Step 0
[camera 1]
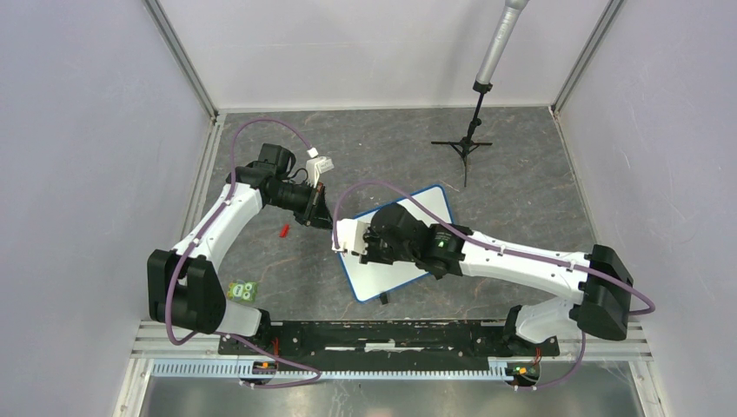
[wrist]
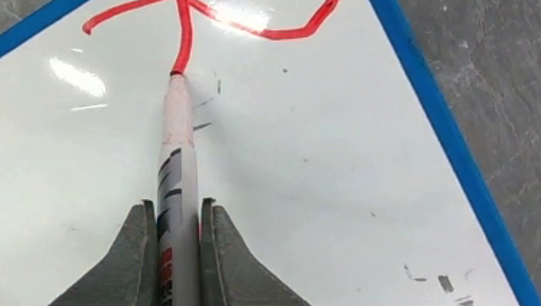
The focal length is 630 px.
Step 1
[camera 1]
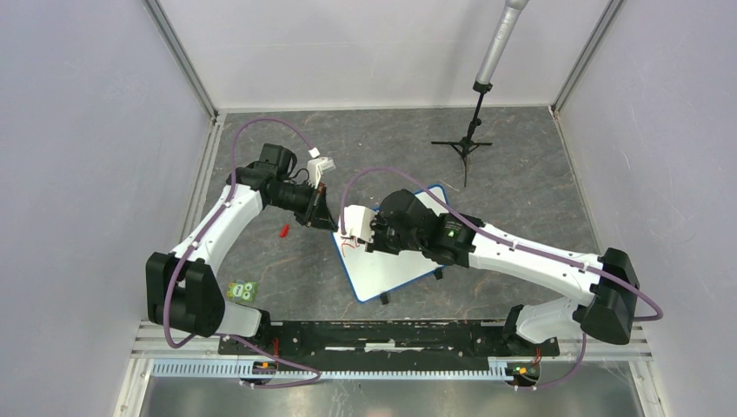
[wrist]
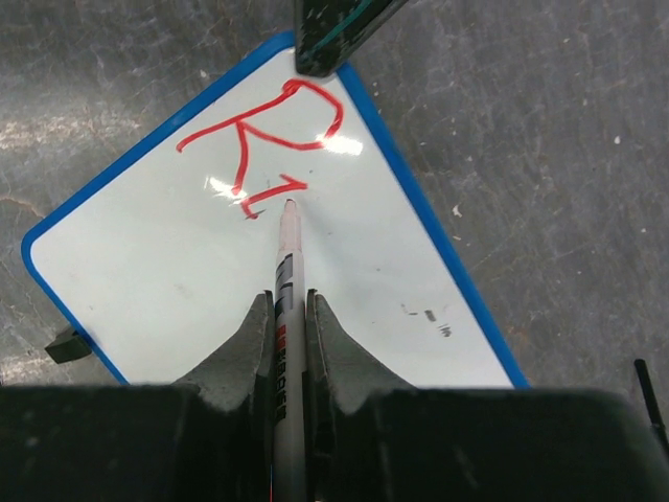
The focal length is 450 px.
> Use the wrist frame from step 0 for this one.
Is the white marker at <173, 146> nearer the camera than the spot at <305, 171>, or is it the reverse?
the white marker at <173, 146>
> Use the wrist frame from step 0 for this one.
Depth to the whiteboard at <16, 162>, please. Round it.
8 inches
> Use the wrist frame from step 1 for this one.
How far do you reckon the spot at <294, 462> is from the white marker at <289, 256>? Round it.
3 inches
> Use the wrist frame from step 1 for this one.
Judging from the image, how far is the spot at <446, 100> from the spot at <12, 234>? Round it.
13 inches
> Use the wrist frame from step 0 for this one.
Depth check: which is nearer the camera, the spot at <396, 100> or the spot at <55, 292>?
the spot at <396, 100>
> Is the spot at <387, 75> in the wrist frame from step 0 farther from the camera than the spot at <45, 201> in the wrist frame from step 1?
no
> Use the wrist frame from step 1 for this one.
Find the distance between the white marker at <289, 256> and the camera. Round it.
6 inches
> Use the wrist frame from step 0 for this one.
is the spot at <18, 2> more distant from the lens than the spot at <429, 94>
yes
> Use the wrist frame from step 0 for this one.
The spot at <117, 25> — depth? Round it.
7 inches
